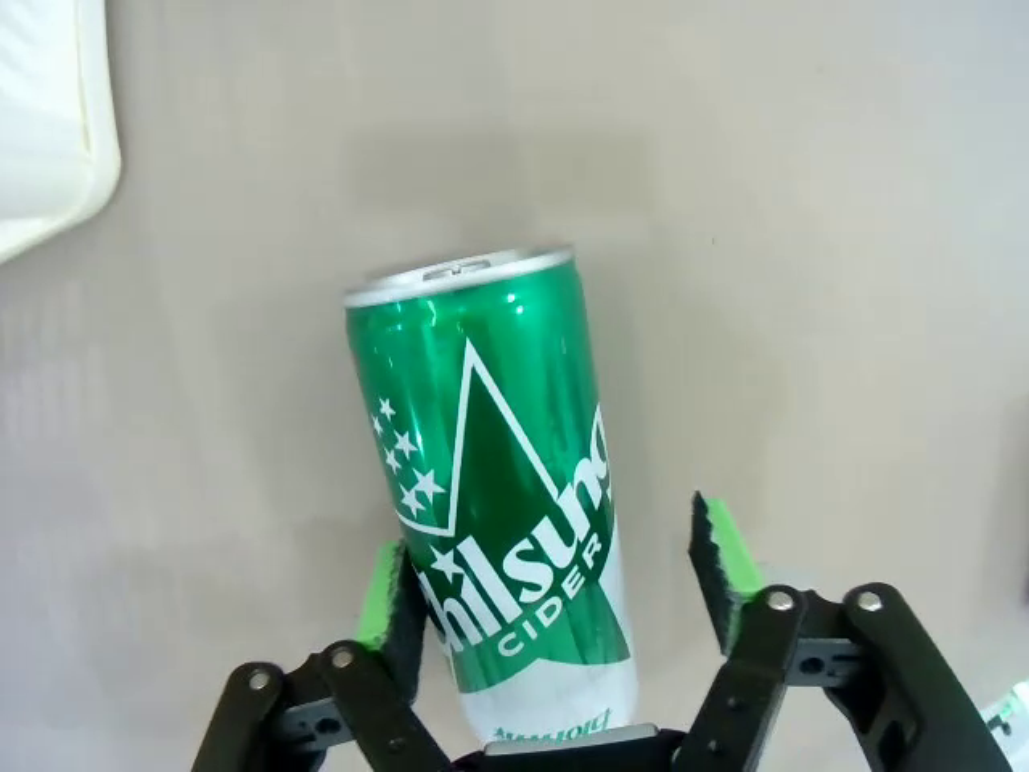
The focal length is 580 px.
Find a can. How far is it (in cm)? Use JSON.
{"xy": [473, 357], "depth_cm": 10.7}
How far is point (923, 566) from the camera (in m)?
0.194
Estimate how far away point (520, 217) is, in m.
0.145
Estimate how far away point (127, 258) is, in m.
0.138
